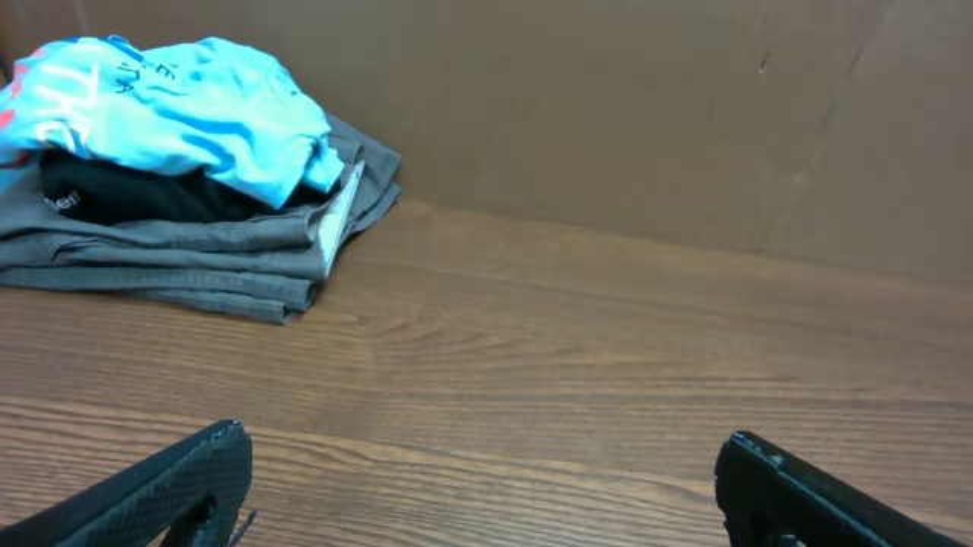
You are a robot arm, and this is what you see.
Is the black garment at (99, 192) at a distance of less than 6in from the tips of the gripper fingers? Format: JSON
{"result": false}

